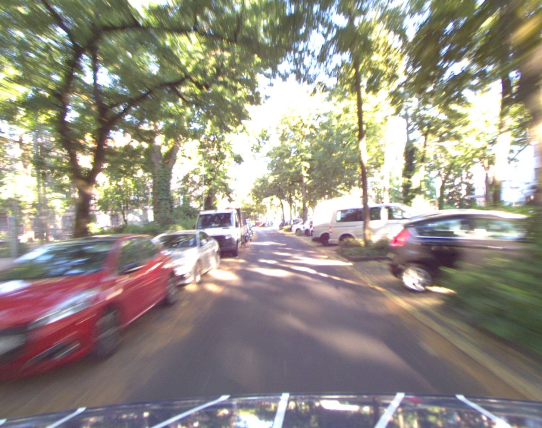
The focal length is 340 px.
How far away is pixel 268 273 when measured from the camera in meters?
10.7

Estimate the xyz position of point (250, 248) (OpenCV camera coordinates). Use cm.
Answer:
(-119, 212, 2087)

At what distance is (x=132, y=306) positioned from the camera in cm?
487

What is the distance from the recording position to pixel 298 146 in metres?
35.3

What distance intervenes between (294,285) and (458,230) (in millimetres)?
4000

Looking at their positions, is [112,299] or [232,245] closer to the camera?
[112,299]

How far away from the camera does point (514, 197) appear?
13.6 ft

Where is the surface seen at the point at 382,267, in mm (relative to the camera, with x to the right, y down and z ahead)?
(3459, 1659, 10284)

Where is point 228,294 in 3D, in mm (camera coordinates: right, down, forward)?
(-967, 1875, 7904)

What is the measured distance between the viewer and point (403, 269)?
634 centimetres

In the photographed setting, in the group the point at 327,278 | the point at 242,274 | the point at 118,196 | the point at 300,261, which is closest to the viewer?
the point at 327,278

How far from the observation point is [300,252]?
16.6 meters

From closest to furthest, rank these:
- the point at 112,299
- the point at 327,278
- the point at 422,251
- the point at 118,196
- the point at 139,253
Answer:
the point at 112,299 → the point at 139,253 → the point at 422,251 → the point at 327,278 → the point at 118,196

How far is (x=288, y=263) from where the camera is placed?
12689 millimetres

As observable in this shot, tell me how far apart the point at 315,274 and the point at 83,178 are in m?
8.00

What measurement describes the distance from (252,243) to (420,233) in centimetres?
1983

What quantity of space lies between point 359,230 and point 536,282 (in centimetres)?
1109

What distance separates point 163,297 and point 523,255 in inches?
223

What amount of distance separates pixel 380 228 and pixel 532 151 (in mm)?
10584

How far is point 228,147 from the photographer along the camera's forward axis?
3385 cm

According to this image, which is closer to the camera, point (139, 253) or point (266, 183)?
point (139, 253)

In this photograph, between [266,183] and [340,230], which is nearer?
[340,230]

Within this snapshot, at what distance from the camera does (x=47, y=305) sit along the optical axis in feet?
12.4
